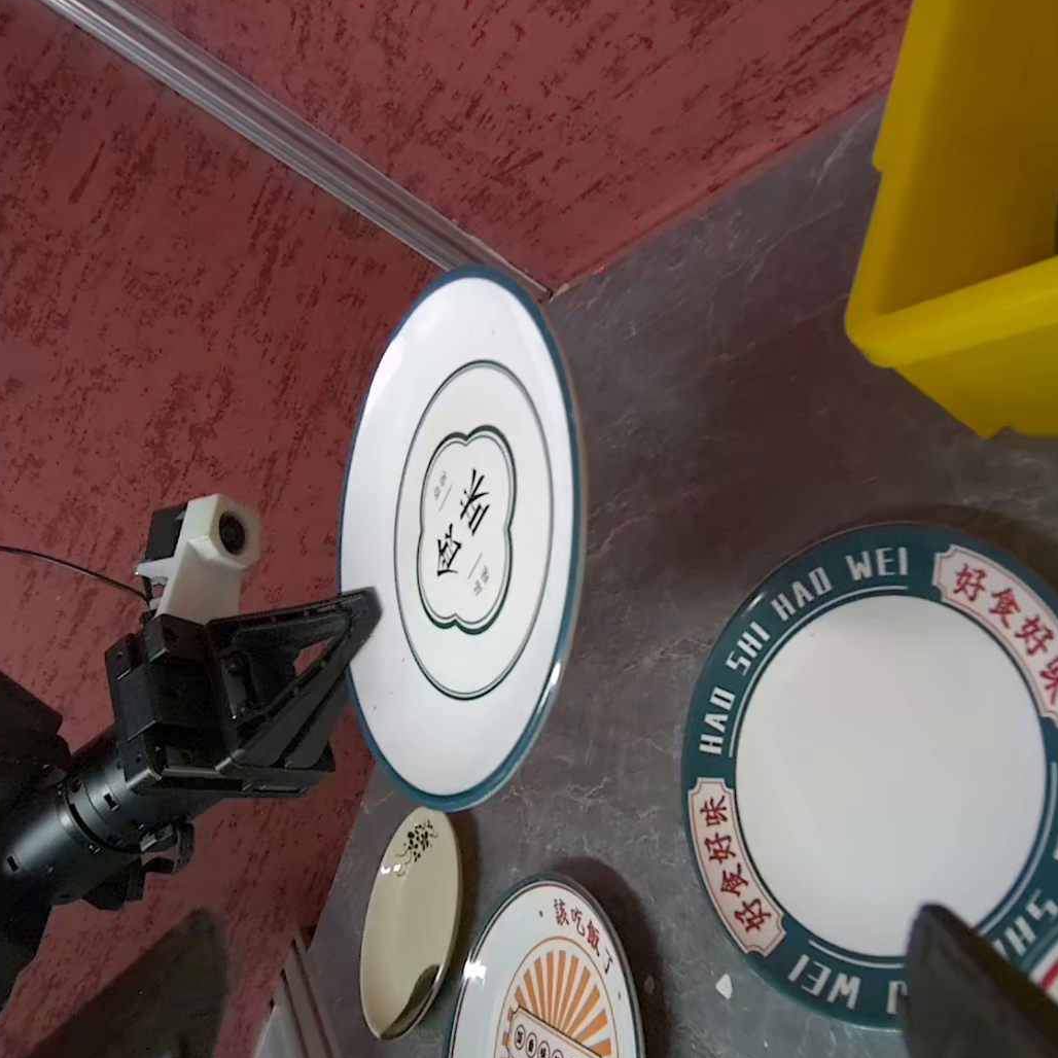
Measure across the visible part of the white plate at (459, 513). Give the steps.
Actual size ≈ 17.1 cm
Edges: (461, 271), (461, 807)
Apparent size = 807 − 271 = 536 px
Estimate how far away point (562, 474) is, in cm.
19.8
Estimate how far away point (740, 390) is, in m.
0.447
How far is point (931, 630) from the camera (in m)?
0.279
